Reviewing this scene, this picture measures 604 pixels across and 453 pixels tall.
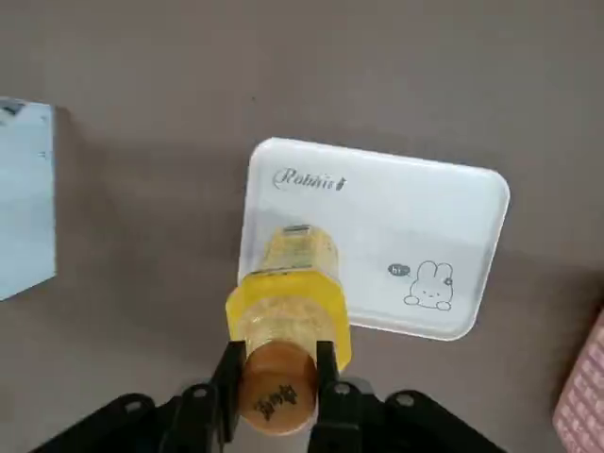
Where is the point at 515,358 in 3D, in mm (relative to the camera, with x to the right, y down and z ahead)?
(275, 169, 470)

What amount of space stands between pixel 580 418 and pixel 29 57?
79.3 cm

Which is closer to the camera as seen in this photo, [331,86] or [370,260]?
[331,86]

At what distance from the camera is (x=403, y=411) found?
0.097 m

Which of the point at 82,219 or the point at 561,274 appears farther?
the point at 82,219

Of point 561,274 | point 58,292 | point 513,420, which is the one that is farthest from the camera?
point 58,292

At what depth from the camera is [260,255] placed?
1.555 ft

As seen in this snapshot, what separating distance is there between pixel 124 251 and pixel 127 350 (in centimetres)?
15.4

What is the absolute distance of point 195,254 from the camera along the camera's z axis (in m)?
0.487

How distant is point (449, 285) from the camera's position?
1.498 ft

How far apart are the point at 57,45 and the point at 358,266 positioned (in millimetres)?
460

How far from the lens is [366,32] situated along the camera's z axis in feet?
1.315

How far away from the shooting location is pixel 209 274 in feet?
1.611

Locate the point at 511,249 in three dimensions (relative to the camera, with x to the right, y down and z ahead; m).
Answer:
(0.252, 0.026, 0.438)

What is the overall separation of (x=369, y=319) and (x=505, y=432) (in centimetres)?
24.9

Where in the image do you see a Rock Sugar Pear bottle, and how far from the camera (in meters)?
(293, 306), 0.173 meters

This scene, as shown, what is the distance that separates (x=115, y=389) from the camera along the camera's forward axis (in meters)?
0.554

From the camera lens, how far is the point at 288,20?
1.335 ft
